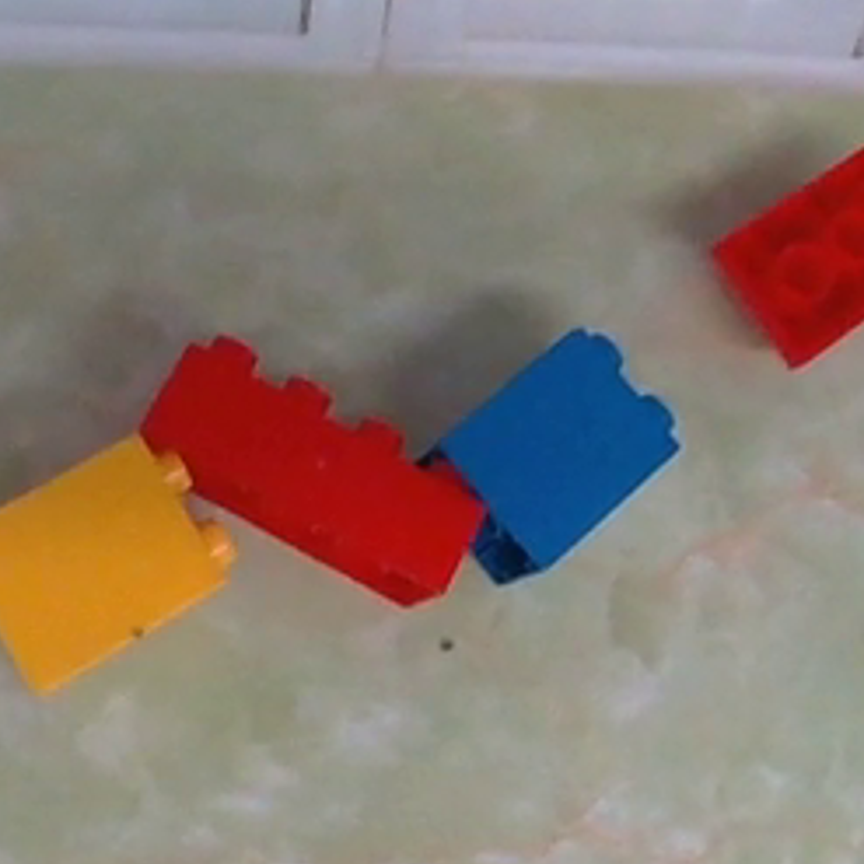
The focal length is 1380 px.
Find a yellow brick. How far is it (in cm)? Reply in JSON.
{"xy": [96, 561], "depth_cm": 24.1}
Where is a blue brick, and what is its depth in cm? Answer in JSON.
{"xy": [554, 449], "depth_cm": 26.4}
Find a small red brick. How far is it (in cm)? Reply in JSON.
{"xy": [827, 253], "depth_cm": 30.0}
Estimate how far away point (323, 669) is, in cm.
27.6
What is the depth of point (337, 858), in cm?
26.9
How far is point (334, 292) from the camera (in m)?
0.294
